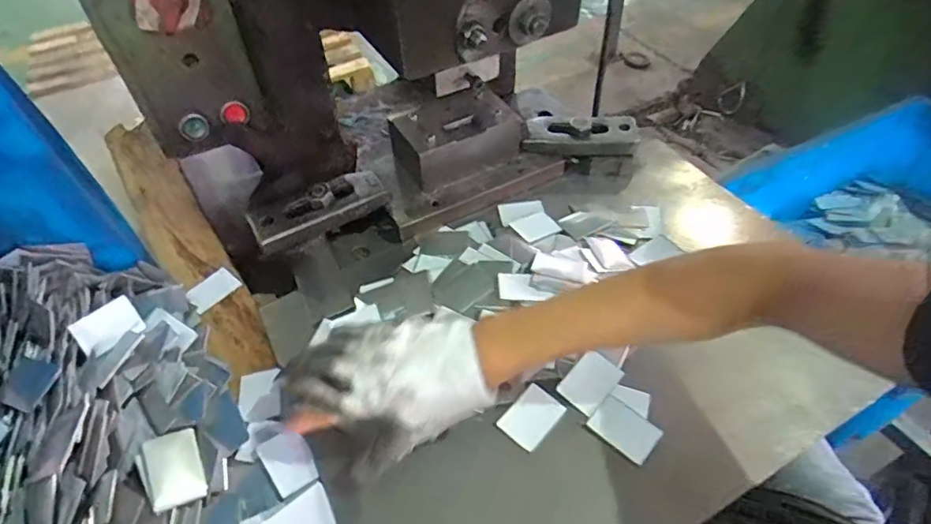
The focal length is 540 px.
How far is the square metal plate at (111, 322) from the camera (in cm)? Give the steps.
Opposite edges: (78, 345), (137, 311)
Actual span ≈ 5.7 cm
Span in the image = √((137 - 78)² + (345 - 311)²) = 68 px
Distance = focal length × actual span / span in the image = 540 × 5.7 / 68 = 45.3 cm
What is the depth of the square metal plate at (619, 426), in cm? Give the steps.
Opposite edges: (596, 408), (652, 451)
Actual span ≈ 5.4 cm
Span in the image = √((652 - 596)² + (451 - 408)²) = 71 px
Distance = focal length × actual span / span in the image = 540 × 5.4 / 71 = 41.1 cm
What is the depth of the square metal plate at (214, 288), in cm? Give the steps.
Opposite edges: (192, 305), (233, 275)
Actual span ≈ 5.0 cm
Span in the image = √((233 - 192)² + (305 - 275)²) = 51 px
Distance = focal length × actual span / span in the image = 540 × 5.0 / 51 = 52.9 cm
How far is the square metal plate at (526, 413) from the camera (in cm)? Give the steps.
Opposite edges: (551, 395), (512, 440)
Actual span ≈ 4.7 cm
Span in the image = √((551 - 512)² + (440 - 395)²) = 60 px
Distance = focal length × actual span / span in the image = 540 × 4.7 / 60 = 42.3 cm
